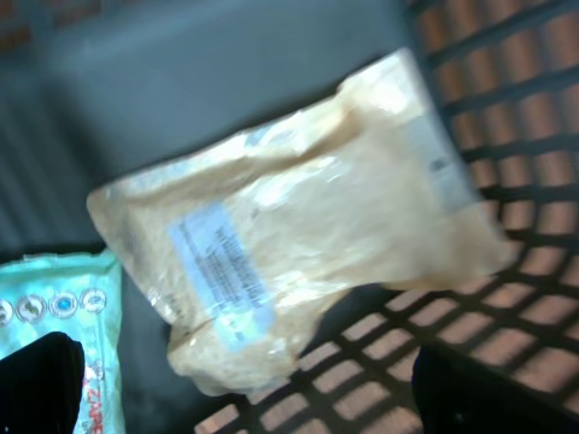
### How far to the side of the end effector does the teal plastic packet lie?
Left 10.4 cm

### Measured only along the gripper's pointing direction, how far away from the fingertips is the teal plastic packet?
9.8 cm

